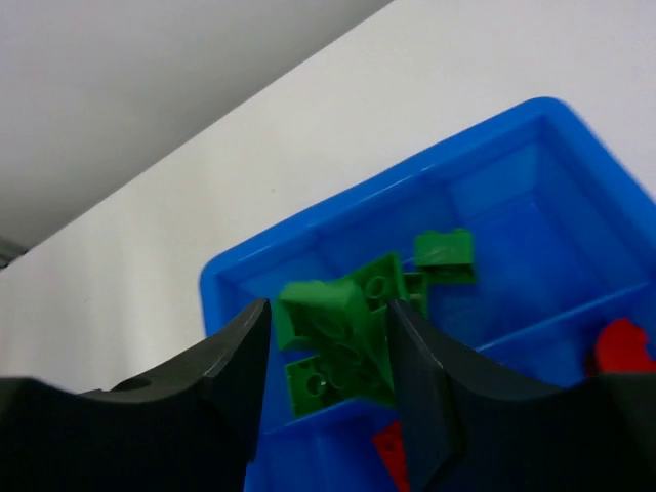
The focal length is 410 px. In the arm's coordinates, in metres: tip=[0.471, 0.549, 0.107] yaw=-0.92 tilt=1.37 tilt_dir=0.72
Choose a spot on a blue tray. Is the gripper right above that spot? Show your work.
Blue tray: at (561, 222)
Where the gripper would land: (394, 369)
Gap right in the image ≈ 0.106 m
Gap up in the image ≈ 0.066 m
Image right, in the arm's axes = (cos(yaw), sin(yaw)) = (cos(-0.92), sin(-0.92)) = (0.606, -0.796)
Image up, in the arm's axes = (-sin(yaw), cos(yaw)) = (0.796, 0.606)
Move = gap right · image right + gap up · image up = 0.106 · (0.606, -0.796) + 0.066 · (0.796, 0.606) = (0.117, -0.044) m
Goal = tip + move = (0.471, 0.549) + (0.117, -0.044) = (0.588, 0.505) m
Length of the move = √(0.117² + (-0.044)²) = 0.125 m
Lined up (within 0.02 m)? 0.125 ≥ 0.02, so no
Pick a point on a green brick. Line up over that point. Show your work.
Green brick: at (443, 255)
Where the gripper would land: (394, 369)
Gap right in the image ≈ 0.041 m
Gap up in the image ≈ 0.053 m
Image right, in the arm's axes = (cos(yaw), sin(yaw)) = (cos(-0.92), sin(-0.92)) = (0.606, -0.796)
Image up, in the arm's axes = (-sin(yaw), cos(yaw)) = (0.796, 0.606)
Move = gap right · image right + gap up · image up = 0.041 · (0.606, -0.796) + 0.053 · (0.796, 0.606) = (0.067, -0.001) m
Goal = tip + move = (0.471, 0.549) + (0.067, -0.001) = (0.538, 0.548) m
Length of the move = √(0.067² + (-0.001)²) = 0.067 m
Lined up before the move (within 0.02 m)? 0.067 ≥ 0.02, so no
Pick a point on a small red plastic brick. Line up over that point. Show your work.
Small red plastic brick: at (620, 349)
Where the gripper would land: (394, 369)
Gap right in the image ≈ 0.110 m
Gap up in the image ≈ -0.007 m (as if seen from straight overhead; perspective puts the point's pixel above the landing spot)
Image right, in the arm's axes = (cos(yaw), sin(yaw)) = (cos(-0.92), sin(-0.92)) = (0.606, -0.796)
Image up, in the arm's axes = (-sin(yaw), cos(yaw)) = (0.796, 0.606)
Move = gap right · image right + gap up · image up = 0.110 · (0.606, -0.796) + (-0.007) · (0.796, 0.606) = (0.061, -0.092) m
Goal = tip + move = (0.471, 0.549) + (0.061, -0.092) = (0.532, 0.457) m
Length of the move = √(0.061² + (-0.092)²) = 0.110 m
Lined up before the move (within 0.02 m)? 0.110 ≥ 0.02, so no
